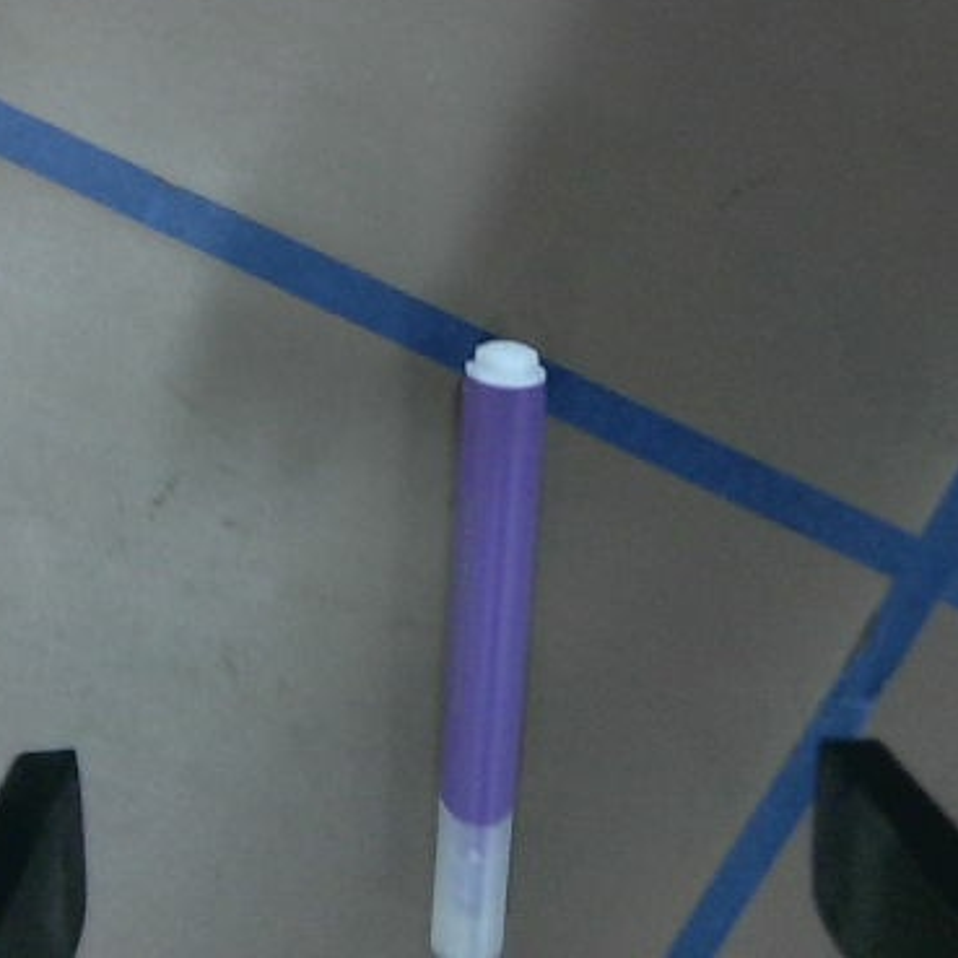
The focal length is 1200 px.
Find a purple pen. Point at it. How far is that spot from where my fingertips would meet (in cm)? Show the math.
Where the fingertips would meet: at (440, 771), depth ≈ 16.0 cm
Purple pen: at (504, 398), depth ≈ 21.5 cm
Forward = object depth - fingertip depth = 21.5 - 16.0 = 5.5 cm
Right of the fingertips ≈ 1.6 cm
Down from the fingertips ≈ -4.7 cm
Total distance = √(forward² + right² + down²) = √(5.5² + 1.6² + (-4.7)²) = 7.4 cm
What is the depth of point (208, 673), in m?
0.234
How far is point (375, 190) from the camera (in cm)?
21.5
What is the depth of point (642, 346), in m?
0.218
